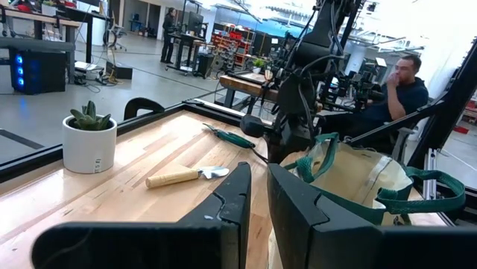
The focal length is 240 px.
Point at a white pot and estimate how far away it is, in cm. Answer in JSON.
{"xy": [88, 145], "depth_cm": 37.7}
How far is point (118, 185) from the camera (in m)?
0.379
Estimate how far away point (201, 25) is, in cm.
483.4
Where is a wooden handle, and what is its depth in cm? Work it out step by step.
Position in the image: (158, 180)
Edges: (145, 183), (198, 173)
Size in the image = √((198 − 145)² + (183 − 173)²) = 54 px
Actual size ≈ 9.4 cm
Depth = focal length × actual size / size in the image = 240 × 9.4 / 54 = 41.8 cm
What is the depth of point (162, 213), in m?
0.345
